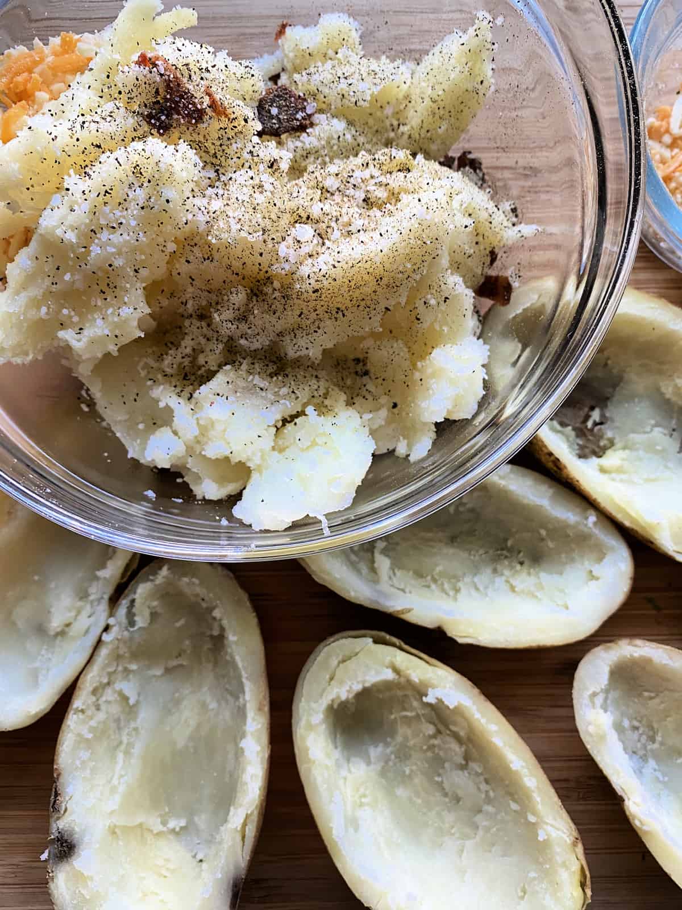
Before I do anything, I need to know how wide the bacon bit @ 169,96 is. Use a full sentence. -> The span of the bacon bit @ 169,96 from edge to edge is 1.4cm.
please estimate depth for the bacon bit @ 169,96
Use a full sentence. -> From where the picture was taken, the bacon bit @ 169,96 is about 29.8cm away.
